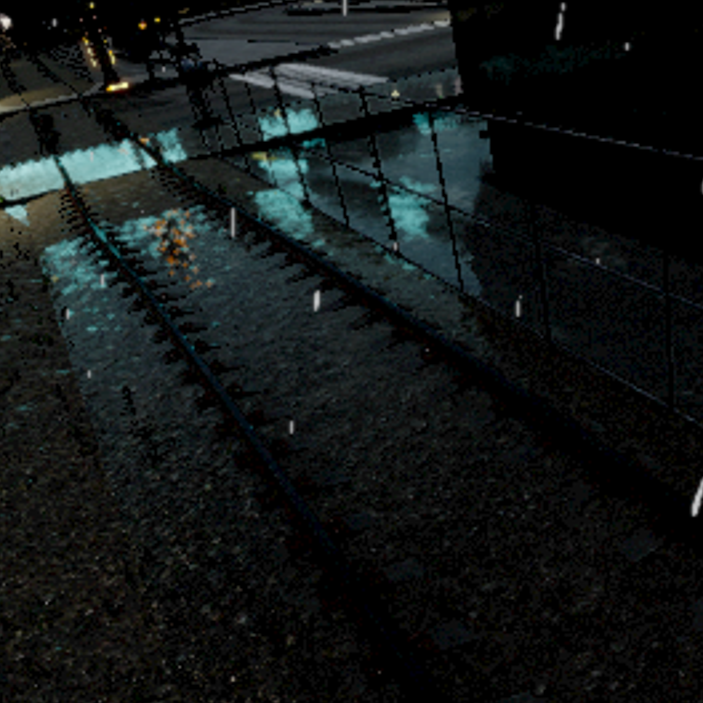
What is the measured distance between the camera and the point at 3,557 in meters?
7.04

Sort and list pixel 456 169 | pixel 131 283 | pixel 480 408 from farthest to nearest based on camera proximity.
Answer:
pixel 456 169
pixel 131 283
pixel 480 408

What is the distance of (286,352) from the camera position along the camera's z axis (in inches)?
386

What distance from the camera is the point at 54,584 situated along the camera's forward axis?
21.6 ft

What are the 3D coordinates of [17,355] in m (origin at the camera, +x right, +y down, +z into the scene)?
(-3.94, 0.18, 11.69)

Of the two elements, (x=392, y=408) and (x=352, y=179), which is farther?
(x=352, y=179)

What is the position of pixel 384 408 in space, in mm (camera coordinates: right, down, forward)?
(322, 535, 7969)

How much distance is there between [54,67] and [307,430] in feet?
197

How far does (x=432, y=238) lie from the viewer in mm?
13169

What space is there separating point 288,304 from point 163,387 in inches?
87.0

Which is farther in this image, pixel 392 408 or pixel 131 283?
pixel 131 283

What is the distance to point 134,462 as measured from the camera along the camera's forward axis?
8.33 m

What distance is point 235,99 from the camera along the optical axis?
33.9m

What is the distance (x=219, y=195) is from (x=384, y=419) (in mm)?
10814

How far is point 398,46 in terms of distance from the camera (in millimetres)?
41536

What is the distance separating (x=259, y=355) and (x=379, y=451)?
2.97 m

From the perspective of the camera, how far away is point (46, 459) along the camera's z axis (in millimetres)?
8706

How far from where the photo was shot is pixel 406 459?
7.03 m

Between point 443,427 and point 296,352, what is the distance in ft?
9.06

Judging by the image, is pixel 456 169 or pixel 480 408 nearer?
pixel 480 408

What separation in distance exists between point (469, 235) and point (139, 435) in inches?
282

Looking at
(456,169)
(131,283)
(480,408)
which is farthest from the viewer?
(456,169)

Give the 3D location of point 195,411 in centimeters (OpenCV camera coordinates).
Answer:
(-145, 63, 879)
